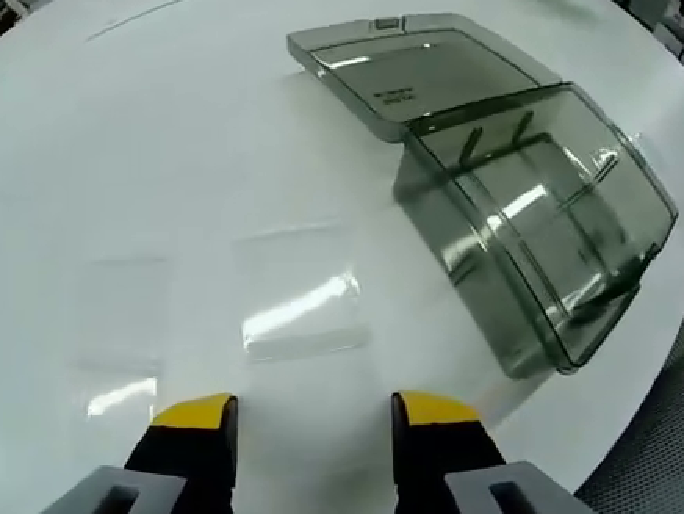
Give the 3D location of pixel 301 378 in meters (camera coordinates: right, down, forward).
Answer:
(-0.016, 0.048, 0.125)

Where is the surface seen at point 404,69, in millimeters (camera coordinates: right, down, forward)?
(40, -112, 174)

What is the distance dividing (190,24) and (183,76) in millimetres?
108

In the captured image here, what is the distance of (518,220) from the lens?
6.44 inches

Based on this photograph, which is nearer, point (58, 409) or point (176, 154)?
point (58, 409)

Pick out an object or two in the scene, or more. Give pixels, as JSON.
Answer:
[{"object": "clear divider", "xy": [299, 311]}]

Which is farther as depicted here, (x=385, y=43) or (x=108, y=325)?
(x=385, y=43)

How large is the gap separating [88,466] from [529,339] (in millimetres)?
194

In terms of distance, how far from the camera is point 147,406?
0.369 feet

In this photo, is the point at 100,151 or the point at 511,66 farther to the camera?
the point at 511,66

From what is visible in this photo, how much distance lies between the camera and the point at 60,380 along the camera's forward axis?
0.109m

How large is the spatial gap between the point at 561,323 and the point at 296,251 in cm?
13.9

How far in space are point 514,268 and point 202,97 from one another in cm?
20.8

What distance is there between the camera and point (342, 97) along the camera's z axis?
16.0 cm

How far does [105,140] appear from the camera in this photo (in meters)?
0.172

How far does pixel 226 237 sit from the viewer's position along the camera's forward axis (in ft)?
0.487

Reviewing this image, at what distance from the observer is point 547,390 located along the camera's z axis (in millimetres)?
127

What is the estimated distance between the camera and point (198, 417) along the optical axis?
0.085m
